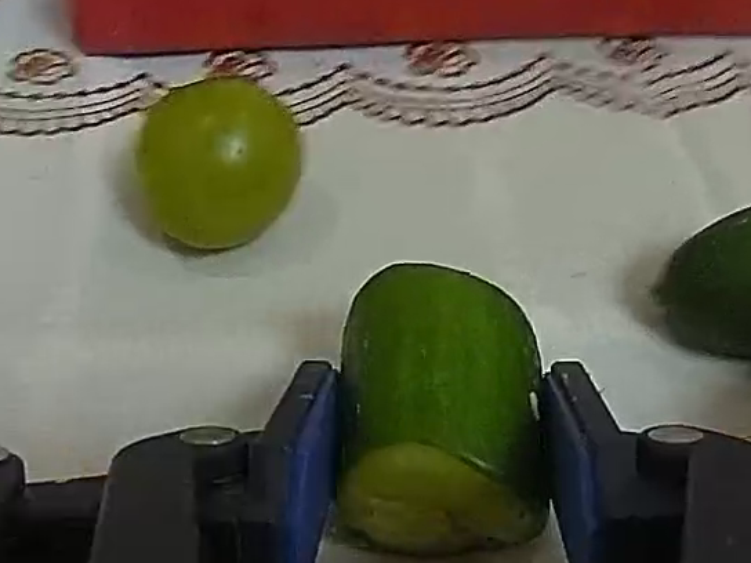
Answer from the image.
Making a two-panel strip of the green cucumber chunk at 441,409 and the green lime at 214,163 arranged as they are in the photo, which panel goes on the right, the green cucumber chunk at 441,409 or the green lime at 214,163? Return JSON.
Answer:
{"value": "the green cucumber chunk"}
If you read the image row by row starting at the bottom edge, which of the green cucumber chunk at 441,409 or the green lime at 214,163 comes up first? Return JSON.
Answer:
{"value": "the green cucumber chunk"}
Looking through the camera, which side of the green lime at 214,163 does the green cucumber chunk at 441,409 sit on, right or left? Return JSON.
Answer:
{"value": "right"}
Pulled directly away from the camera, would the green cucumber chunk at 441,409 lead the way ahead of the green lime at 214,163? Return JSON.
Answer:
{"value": "no"}
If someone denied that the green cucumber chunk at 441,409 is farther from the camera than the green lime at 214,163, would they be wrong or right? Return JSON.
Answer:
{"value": "right"}
